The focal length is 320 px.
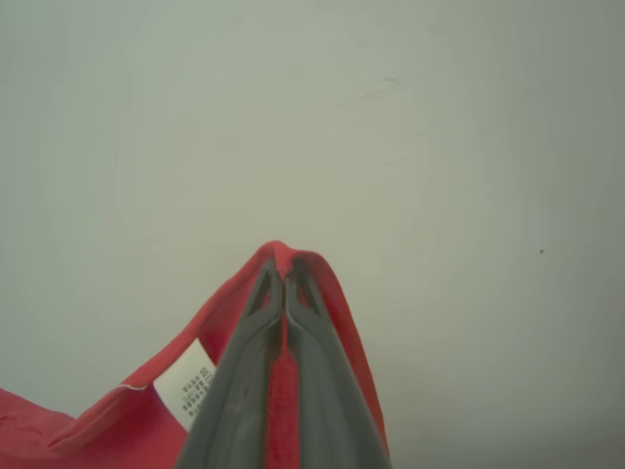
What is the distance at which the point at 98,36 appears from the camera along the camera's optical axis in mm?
499

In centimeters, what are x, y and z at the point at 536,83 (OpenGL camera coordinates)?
(28.1, 19.0, -41.6)

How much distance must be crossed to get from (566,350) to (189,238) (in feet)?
2.00

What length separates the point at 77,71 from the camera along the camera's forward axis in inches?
20.03

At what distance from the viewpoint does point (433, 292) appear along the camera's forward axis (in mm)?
474

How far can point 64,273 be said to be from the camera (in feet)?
1.78

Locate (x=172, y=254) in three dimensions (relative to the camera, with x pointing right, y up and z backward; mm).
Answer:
(-231, -32, -513)

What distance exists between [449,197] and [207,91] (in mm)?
388

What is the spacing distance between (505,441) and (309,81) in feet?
2.10

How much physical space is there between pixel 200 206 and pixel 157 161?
0.10 m

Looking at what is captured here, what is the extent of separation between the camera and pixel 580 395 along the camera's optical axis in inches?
18.63

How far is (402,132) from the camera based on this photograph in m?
0.46

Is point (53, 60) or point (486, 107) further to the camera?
point (53, 60)

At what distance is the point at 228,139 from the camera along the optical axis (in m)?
0.49

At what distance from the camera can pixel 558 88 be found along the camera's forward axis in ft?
1.35

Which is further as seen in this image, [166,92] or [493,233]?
[166,92]

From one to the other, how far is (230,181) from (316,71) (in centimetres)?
20.0

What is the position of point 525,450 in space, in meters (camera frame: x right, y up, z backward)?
(0.349, -0.351, -0.491)

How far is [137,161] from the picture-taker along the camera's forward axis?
51.5 centimetres

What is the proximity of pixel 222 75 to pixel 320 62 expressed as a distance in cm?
14.7

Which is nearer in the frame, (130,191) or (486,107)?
(486,107)
